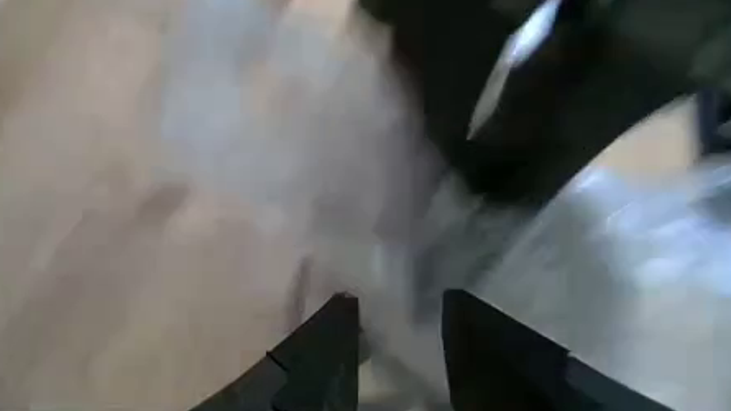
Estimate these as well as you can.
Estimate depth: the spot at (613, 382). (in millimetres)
68 millimetres, roughly.
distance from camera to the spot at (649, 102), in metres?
The spot at (649, 102) sits about 0.121 metres away.
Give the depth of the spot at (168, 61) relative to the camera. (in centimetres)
The spot at (168, 61) sits about 29.7 centimetres away.
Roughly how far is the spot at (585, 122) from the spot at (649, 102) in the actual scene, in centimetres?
That's roughly 1.4 centimetres.
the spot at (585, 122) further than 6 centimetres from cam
Yes.
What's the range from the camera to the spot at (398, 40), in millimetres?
That's 122 millimetres.
